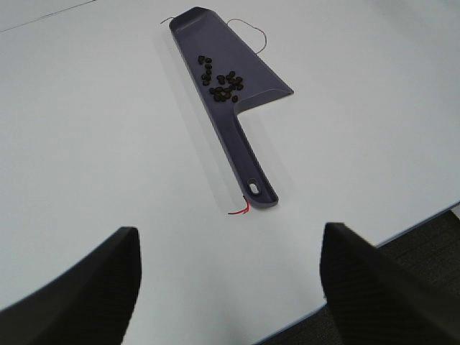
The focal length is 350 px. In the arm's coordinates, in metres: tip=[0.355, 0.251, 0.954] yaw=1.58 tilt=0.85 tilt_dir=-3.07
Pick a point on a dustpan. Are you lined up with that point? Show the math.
Dustpan: at (230, 72)
Going straight down, the gripper lands at: (239, 311)
Error right in the picture ≈ -0.009 m
Error up in the picture ≈ 0.294 m
Picture right, in the arm's axes = (cos(yaw), sin(yaw)) = (cos(1.58), sin(1.58)) = (-0.009, 1.000)
Picture up, in the arm's axes = (-sin(yaw), cos(yaw)) = (-1.000, -0.009)
Move = error right × picture right + error up × picture up = -0.009 × (-0.009, 1.000) + 0.294 × (-1.000, -0.009) = (-0.294, -0.012) m
Goal = tip + move = (0.355, 0.251) + (-0.294, -0.012) = (0.061, 0.239) m
Length of the move = √((-0.294)² + (-0.012)²) = 0.294 m
Lined up (within 0.02 m)? 0.294 ≥ 0.02, so no
